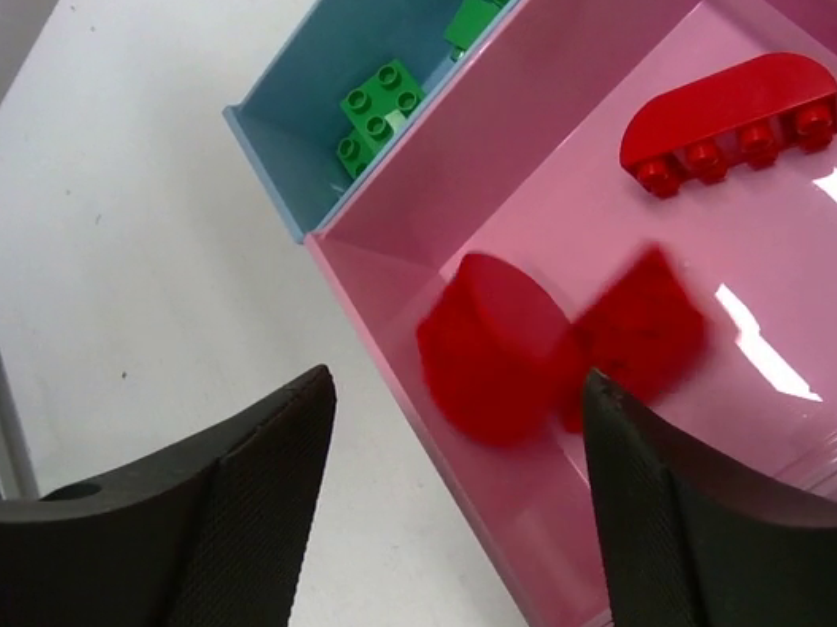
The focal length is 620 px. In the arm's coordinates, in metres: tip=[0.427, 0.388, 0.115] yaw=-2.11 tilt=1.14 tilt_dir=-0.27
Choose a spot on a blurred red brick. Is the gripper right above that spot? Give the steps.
Blurred red brick: pixel (553, 345)
Going straight down, the gripper lands at: (524, 390)
Offset right in the picture ≈ 0.003 m
Offset up in the picture ≈ 0.014 m
Picture right, in the arm's axes = (cos(yaw), sin(yaw)) = (cos(-2.11), sin(-2.11)) = (-0.513, -0.858)
Picture up, in the arm's axes = (-sin(yaw), cos(yaw)) = (0.858, -0.513)
Move = offset right * picture right + offset up * picture up = 0.003 * (-0.513, -0.858) + 0.014 * (0.858, -0.513) = (0.010, -0.010) m
Goal = tip + move = (0.427, 0.388) + (0.010, -0.010) = (0.437, 0.378) m
Length of the move = sqrt(0.010^2 + (-0.010)^2) = 0.014 m
Lined up (within 0.02 m)? 0.014 < 0.02, so yes
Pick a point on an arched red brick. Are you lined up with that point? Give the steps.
Arched red brick: pixel (736, 123)
Going straight down, the gripper lands at: (524, 390)
Offset right in the picture ≈ 0.060 m
Offset up in the picture ≈ 0.078 m
Picture right, in the arm's axes = (cos(yaw), sin(yaw)) = (cos(-2.11), sin(-2.11)) = (-0.513, -0.858)
Picture up, in the arm's axes = (-sin(yaw), cos(yaw)) = (0.858, -0.513)
Move = offset right * picture right + offset up * picture up = 0.060 * (-0.513, -0.858) + 0.078 * (0.858, -0.513) = (0.036, -0.091) m
Goal = tip + move = (0.427, 0.388) + (0.036, -0.091) = (0.463, 0.297) m
Length of the move = sqrt(0.036^2 + (-0.091)^2) = 0.098 m
Lined up (within 0.02 m)? 0.098 >= 0.02, so no
